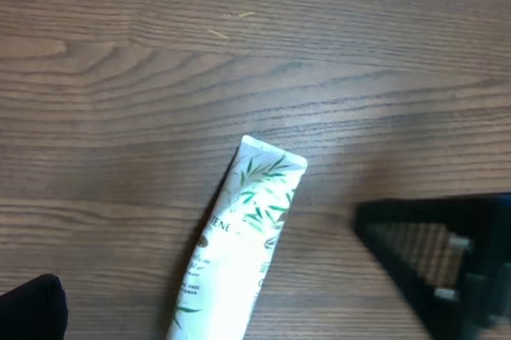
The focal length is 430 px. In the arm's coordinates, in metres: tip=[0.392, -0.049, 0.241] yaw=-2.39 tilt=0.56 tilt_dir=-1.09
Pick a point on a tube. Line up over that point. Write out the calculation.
Tube: pixel (243, 231)
Going straight down, the gripper lands at: (234, 220)
Offset right in the image ≈ 0.007 m
Offset up in the image ≈ -0.008 m
Image right, in the arm's axes = (cos(yaw), sin(yaw)) = (cos(-2.39), sin(-2.39)) = (-0.731, -0.683)
Image up, in the arm's axes = (-sin(yaw), cos(yaw)) = (0.683, -0.731)
Move = offset right * image right + offset up * image up = 0.007 * (-0.731, -0.683) + (-0.008) * (0.683, -0.731) = (-0.011, 0.001) m
Goal = tip + move = (0.392, -0.049) + (-0.011, 0.001) = (0.381, -0.048) m
Distance to move = sqrt((-0.011)^2 + 0.001^2) = 0.011 m
Lined up before moving (within 0.02 m)? 0.011 < 0.02, so yes
